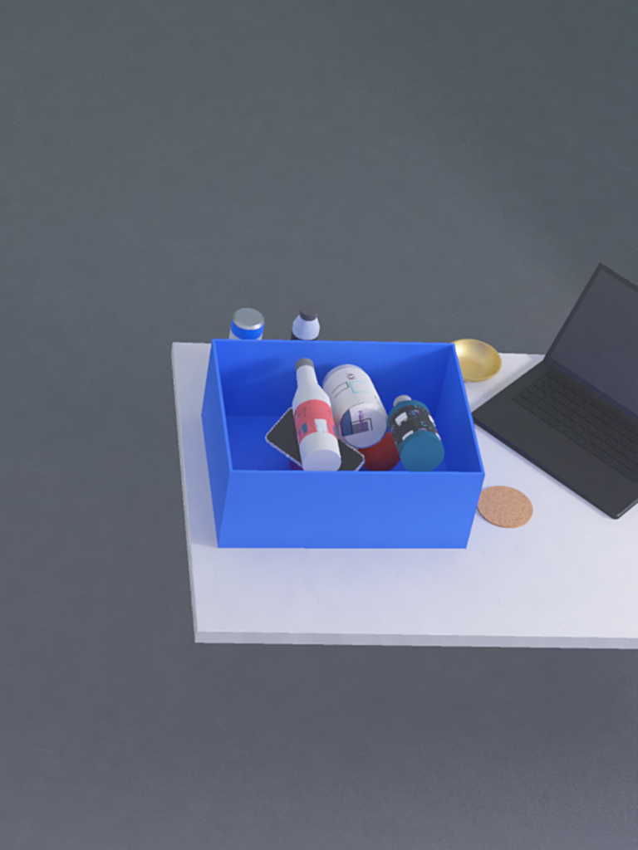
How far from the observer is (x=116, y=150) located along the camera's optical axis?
5832 millimetres

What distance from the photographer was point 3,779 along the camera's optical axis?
177.28 inches

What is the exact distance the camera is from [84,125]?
19.298ft

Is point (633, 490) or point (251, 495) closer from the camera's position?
point (251, 495)

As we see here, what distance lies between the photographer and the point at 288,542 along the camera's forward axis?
156.44 inches

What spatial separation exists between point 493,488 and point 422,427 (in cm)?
26.5

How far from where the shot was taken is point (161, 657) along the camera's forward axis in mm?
4757

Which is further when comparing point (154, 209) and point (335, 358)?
point (154, 209)

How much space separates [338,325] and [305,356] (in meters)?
1.40

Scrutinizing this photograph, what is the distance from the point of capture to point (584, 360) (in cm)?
433.4

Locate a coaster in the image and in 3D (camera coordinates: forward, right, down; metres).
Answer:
(504, 506), at (4.110, 0.302, 0.133)

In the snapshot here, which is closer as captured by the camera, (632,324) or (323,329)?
(632,324)

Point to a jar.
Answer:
(355, 407)

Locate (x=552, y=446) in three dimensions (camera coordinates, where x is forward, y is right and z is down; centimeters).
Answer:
(421.6, 39.0, 3.5)

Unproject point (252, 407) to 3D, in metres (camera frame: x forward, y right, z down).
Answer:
(4.169, -0.110, -0.029)

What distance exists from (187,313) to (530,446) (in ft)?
4.70

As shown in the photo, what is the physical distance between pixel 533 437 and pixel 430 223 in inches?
64.83

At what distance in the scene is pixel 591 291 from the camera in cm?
433.1

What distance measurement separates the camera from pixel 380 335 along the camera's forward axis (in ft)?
18.03
